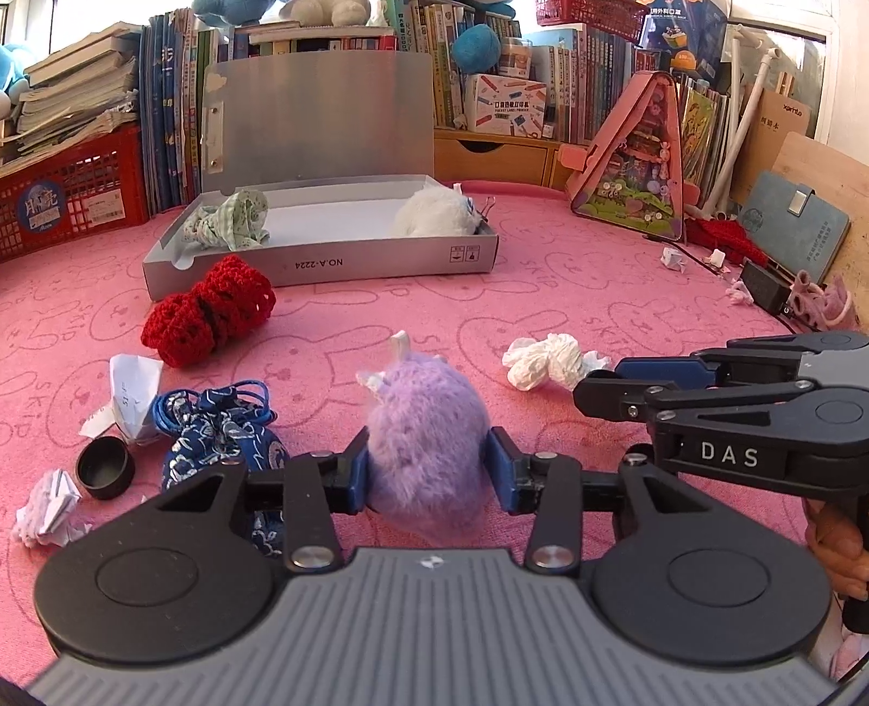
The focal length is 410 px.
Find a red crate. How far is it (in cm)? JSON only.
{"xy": [623, 18], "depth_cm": 51.3}
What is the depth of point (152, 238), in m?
0.395
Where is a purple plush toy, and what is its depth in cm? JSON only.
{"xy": [429, 486], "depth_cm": 11.7}
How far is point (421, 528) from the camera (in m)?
0.118
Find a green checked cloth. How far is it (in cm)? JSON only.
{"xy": [233, 224], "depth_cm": 31.8}
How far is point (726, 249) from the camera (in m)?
0.487
